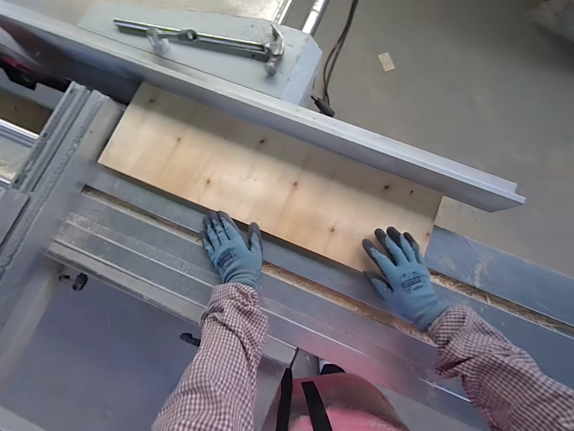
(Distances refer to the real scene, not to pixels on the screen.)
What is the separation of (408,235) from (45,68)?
0.866 m

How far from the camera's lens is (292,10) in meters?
0.657

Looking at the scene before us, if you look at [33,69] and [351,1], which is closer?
[33,69]

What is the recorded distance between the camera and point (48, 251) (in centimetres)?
52.5

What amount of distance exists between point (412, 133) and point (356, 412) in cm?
133.6

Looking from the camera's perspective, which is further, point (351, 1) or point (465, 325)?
point (351, 1)

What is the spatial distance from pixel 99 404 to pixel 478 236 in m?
2.049

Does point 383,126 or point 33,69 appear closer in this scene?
point 33,69

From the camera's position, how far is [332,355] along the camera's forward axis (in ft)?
1.619

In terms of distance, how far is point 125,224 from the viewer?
1.750 feet

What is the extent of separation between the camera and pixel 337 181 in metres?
0.525

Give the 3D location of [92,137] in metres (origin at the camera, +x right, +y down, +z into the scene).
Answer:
(-0.386, -0.155, 0.522)

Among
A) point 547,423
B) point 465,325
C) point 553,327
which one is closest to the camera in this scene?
point 547,423

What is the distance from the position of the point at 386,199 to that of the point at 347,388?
539 millimetres

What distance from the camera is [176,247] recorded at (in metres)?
0.523

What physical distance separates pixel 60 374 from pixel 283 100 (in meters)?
1.571

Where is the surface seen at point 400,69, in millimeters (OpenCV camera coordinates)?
(611, -786, 1419)

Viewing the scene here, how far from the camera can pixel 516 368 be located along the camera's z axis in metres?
0.333

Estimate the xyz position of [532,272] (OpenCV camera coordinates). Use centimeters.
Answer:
(47.6, 11.0, 51.0)

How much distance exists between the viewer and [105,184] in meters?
0.549

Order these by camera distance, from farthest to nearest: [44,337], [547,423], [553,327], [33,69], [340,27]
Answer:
[340,27], [44,337], [33,69], [553,327], [547,423]

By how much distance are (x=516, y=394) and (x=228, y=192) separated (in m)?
0.522

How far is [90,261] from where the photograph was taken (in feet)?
1.698
